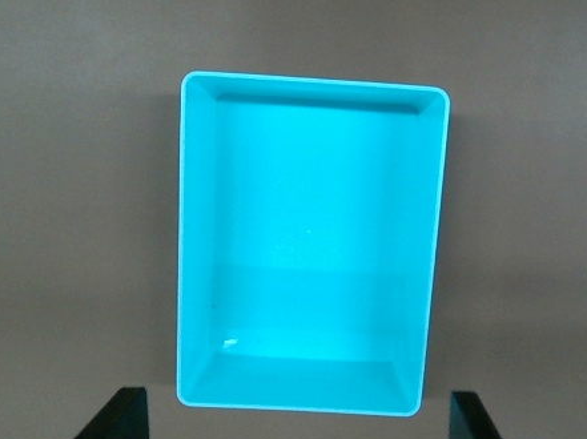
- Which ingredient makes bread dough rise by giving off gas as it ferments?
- Yeast.
- The spot at pixel column 534, row 56 — depth in cm?
- The picture puts the spot at pixel column 534, row 56 at a depth of 51.8 centimetres.
- Estimate how far from the lens the bin at column 310, row 242 is. [cm]
- The bin at column 310, row 242 is at a depth of 56.2 centimetres.
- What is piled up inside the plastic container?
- Nothing, it looks empty.
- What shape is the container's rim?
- It is a rectangle with rounded corners.
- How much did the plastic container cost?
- I can't tell its price from a photo.
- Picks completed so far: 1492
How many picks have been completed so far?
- 1492 picks have been completed so far.
- Is the separation between the spot at pixel column 567, row 341 and the camera under 30 centimetres?
- No.
